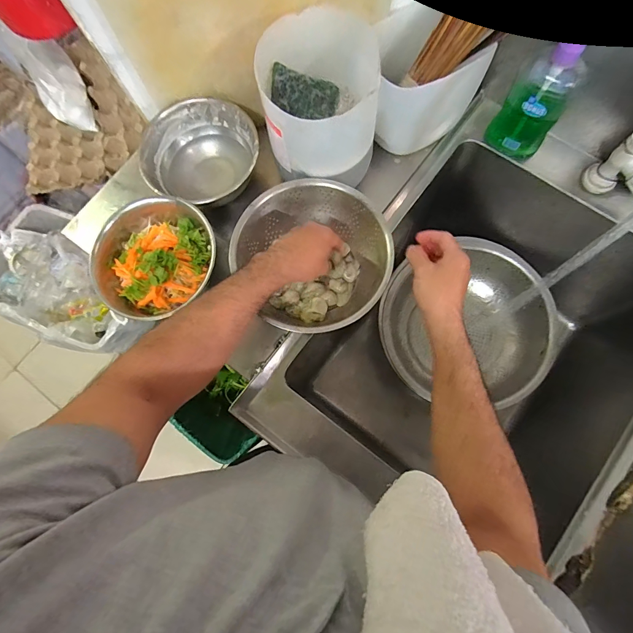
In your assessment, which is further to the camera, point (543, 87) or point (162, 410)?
point (543, 87)

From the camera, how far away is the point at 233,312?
37.0cm

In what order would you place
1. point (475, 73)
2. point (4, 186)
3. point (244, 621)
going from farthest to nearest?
point (4, 186)
point (475, 73)
point (244, 621)

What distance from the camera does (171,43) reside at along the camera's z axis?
47.1 cm

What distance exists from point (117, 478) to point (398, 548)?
0.191 m

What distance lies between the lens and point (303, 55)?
474mm

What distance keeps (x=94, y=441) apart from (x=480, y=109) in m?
0.706

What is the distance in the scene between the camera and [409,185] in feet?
1.895

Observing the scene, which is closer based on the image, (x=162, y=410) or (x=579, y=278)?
(x=162, y=410)

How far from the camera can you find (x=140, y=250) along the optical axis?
0.488m

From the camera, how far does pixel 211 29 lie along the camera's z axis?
0.464m

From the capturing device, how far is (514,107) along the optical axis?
20.56 inches

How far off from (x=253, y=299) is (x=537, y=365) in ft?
1.950

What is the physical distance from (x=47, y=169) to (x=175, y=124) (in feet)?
1.174

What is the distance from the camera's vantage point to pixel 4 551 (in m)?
0.152

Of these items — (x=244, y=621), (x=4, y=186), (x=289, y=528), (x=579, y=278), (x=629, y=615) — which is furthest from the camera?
(x=4, y=186)

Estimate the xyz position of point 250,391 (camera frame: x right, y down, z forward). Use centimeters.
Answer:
(-9.4, 11.0, 49.4)

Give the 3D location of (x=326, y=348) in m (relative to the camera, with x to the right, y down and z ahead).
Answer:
(0.024, 0.074, 0.778)

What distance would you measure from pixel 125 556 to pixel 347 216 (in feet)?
1.492

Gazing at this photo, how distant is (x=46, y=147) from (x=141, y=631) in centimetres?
89.0

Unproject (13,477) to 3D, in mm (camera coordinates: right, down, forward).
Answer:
(-169, 91, 195)

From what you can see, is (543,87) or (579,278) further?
(579,278)

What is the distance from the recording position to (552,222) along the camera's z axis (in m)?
0.630
